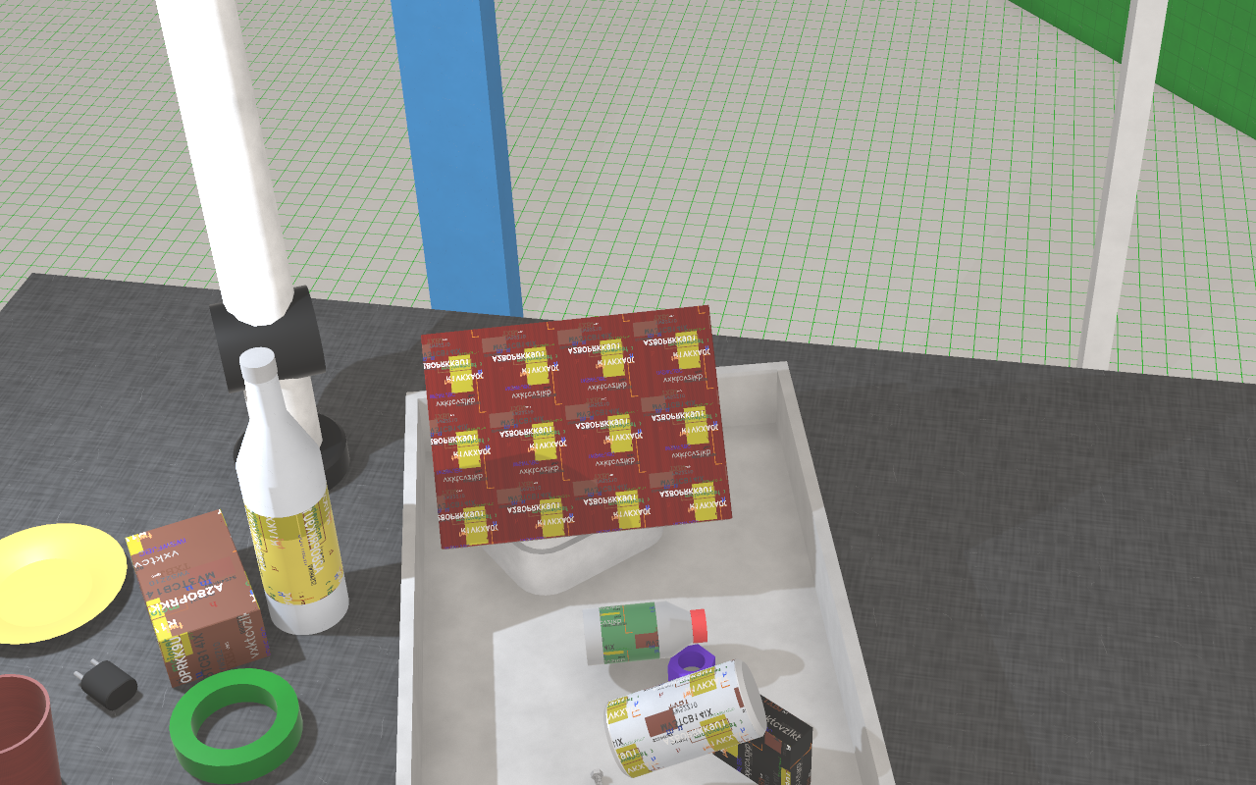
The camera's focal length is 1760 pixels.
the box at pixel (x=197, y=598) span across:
0.1 m
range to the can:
1.4 m
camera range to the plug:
1.6 m
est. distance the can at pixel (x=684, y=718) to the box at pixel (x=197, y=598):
0.5 m
